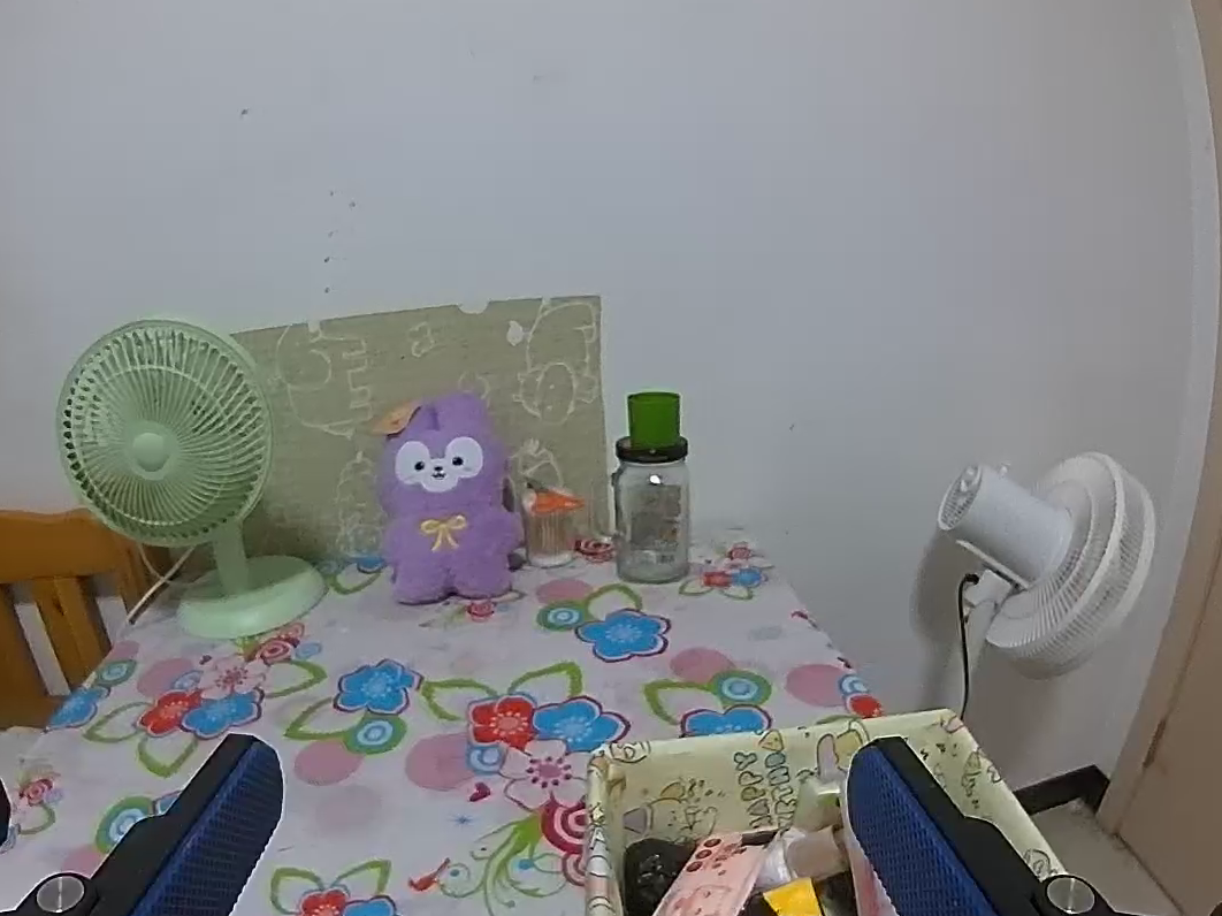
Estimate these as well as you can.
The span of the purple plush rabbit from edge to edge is 5.1 inches.
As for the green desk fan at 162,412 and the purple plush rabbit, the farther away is the purple plush rabbit.
